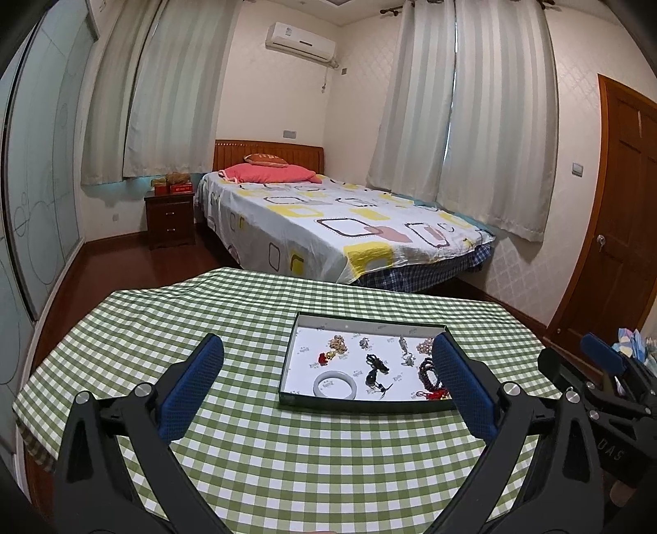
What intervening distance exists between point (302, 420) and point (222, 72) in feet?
8.862

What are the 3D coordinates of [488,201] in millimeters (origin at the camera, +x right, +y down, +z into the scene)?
(1134, -454, 1503)

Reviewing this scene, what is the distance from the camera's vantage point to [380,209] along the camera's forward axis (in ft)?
5.053

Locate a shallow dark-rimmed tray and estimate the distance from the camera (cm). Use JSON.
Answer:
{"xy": [361, 405], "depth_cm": 32.4}

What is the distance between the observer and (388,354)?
466 mm

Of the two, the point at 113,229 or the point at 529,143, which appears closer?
the point at 529,143

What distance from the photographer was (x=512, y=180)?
1362mm

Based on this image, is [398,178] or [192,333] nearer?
[192,333]

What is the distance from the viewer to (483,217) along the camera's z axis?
1.567 metres

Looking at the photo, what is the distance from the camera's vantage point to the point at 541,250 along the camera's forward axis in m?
1.319

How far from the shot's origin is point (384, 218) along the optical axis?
1.300 metres

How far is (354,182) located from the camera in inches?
105.51

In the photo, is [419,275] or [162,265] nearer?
[419,275]

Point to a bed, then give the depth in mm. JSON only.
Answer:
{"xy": [329, 222], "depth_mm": 1024}

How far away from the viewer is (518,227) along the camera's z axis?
1.394 meters

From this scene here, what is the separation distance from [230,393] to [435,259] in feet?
3.359

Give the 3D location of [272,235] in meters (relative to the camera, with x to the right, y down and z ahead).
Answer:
(-0.243, -0.125, 1.065)

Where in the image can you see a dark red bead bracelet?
(427, 372)

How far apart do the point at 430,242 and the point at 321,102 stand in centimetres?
254.6

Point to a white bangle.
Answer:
(335, 384)

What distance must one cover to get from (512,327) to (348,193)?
5.392 ft

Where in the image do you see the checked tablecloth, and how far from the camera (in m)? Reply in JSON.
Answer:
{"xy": [288, 460], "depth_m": 0.249}
